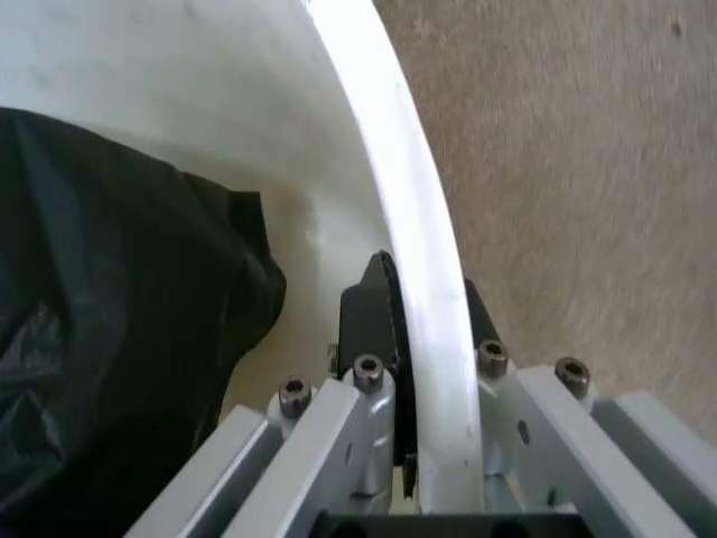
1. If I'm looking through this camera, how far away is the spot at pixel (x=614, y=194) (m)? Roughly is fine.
approximately 0.35 meters
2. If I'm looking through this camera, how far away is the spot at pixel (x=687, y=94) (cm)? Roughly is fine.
approximately 33 centimeters
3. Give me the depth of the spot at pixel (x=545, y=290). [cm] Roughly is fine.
approximately 36 centimeters
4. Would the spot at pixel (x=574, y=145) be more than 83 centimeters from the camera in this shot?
nope
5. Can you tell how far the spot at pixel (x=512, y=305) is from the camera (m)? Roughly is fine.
approximately 0.37 meters
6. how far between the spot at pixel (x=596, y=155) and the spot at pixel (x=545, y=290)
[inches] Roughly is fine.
approximately 4 inches
